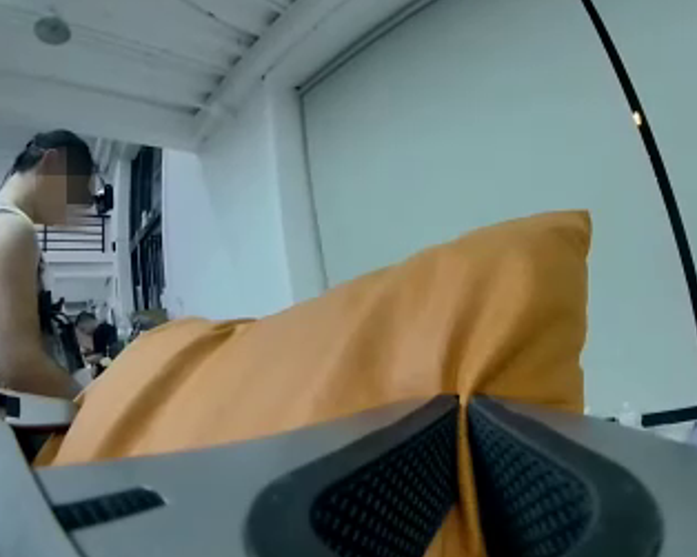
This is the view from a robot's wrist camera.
Of the pair the surface at (149, 218) and the surface at (238, 205), the one farther out is the surface at (149, 218).
Out of the surface at (469, 67) and the surface at (207, 225), the one further from the camera is the surface at (207, 225).
From the viewpoint of this photo, the surface at (214, 227) is 2.67 m away.
The camera sees the surface at (518, 1) at a depth of 1.02 m.
The real-world distance between the surface at (296, 83) and the surface at (214, 227) is approximately 1.25 m.
The range from the camera to the surface at (296, 83) is 2.11 m.
